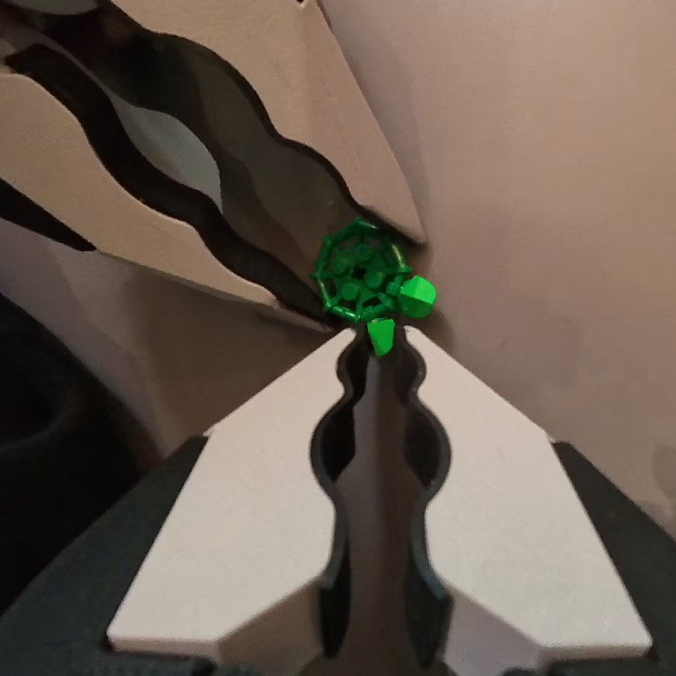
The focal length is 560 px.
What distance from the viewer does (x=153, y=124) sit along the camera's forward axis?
0.17m

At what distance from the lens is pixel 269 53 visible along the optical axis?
0.397 ft

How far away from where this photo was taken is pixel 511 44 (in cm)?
15.0

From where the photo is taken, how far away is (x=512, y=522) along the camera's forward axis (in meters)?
0.07

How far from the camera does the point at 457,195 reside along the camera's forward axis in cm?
15.6

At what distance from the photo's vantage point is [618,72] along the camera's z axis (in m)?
0.14

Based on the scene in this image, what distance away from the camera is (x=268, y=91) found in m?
0.12
